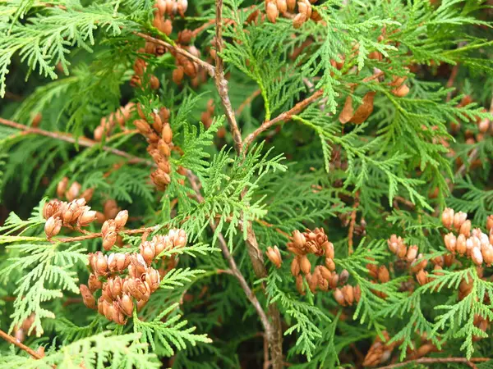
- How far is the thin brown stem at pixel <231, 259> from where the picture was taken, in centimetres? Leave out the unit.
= 48.0
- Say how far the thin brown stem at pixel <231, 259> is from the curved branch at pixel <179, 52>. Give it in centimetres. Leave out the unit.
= 11.3
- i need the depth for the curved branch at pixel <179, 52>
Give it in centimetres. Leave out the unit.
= 45.6
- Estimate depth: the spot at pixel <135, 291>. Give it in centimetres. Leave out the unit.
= 39.6
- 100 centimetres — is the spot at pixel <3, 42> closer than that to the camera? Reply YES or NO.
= YES
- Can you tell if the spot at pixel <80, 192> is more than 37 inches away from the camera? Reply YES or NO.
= NO
